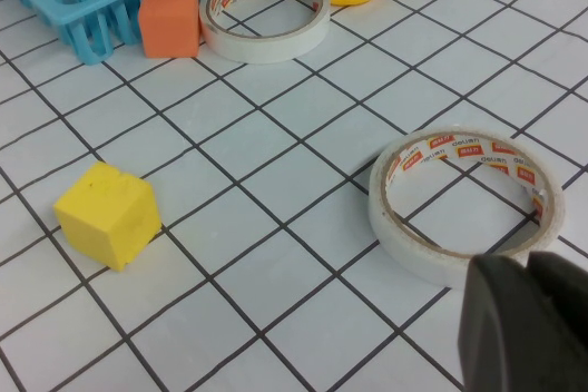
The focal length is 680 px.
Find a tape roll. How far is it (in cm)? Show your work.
Position in the image: (268, 49)
Edges: (201, 16), (329, 16)
Size in pixels = 329 - 201 = 128 px
Actual size: about 8.7 cm
Depth = focal length * actual size / size in pixels = 680 * 8.7 / 128 = 46.2 cm
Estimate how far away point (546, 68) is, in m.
0.427
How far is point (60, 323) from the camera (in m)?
0.318
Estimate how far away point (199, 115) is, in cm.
41.7
